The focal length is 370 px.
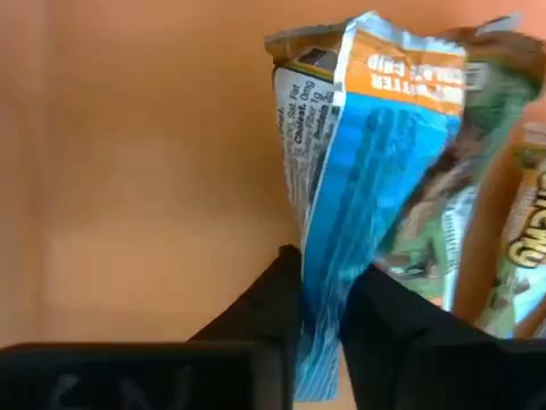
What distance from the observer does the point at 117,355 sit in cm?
3.5

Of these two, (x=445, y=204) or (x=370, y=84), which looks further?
(x=445, y=204)

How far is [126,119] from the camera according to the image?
0.344 feet

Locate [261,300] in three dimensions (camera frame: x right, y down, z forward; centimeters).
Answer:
(-0.2, 1.8, 7.2)

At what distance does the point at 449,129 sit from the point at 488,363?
4.1cm

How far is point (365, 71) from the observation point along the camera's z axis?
62 mm

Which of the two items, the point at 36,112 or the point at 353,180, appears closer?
the point at 353,180

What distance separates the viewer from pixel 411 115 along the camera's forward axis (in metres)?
0.062

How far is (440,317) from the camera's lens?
0.212 ft

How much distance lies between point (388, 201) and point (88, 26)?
0.083 meters

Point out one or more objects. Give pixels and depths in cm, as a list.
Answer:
- blue-and-orange granola bar [365, 171]: 6.6 cm

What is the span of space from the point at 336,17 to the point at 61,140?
3.25 inches

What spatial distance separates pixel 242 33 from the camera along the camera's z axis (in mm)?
97

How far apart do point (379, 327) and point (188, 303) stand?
0.298 ft

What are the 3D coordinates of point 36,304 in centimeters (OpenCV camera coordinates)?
(-8.2, 3.5, 13.2)

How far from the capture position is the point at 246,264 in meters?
0.135

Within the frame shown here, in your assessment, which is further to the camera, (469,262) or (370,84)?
(469,262)

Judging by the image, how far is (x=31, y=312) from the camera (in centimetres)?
13.3
